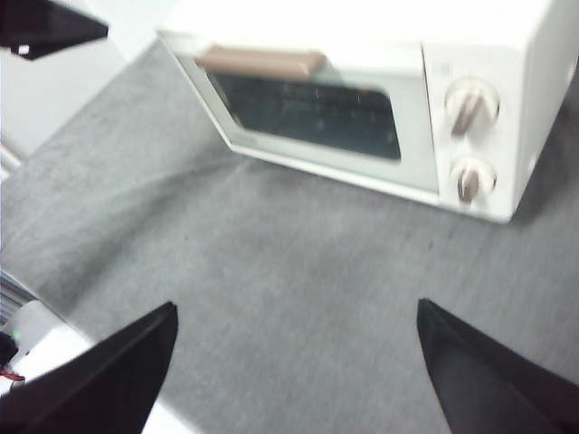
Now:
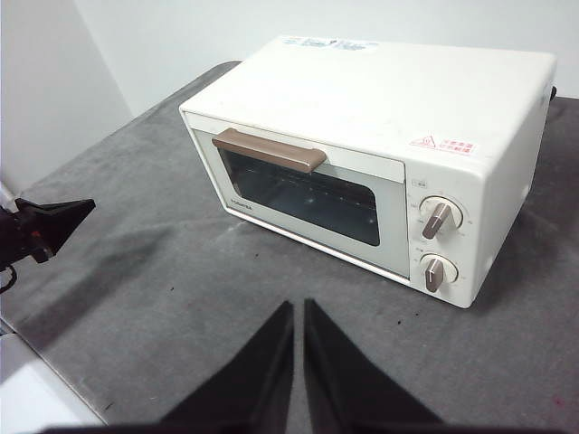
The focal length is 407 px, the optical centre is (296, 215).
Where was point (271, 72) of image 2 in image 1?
out of view
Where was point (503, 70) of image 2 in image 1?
out of view
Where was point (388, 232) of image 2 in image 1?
[410, 141]
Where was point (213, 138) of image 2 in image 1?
[197, 59]
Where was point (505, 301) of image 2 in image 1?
[551, 208]
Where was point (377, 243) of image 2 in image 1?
[398, 157]
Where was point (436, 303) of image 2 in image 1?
[471, 220]
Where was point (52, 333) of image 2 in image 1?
[72, 295]
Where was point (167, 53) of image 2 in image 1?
out of view
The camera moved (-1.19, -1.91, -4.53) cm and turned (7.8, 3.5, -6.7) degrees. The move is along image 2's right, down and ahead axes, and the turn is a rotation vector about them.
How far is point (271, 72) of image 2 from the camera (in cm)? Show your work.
Same point in image 1: out of view, so can't triangulate
Depth by eye ≈ 50.1 cm
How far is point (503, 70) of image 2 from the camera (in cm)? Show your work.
Same point in image 1: out of view, so can't triangulate
Depth by eye ≈ 39.6 cm
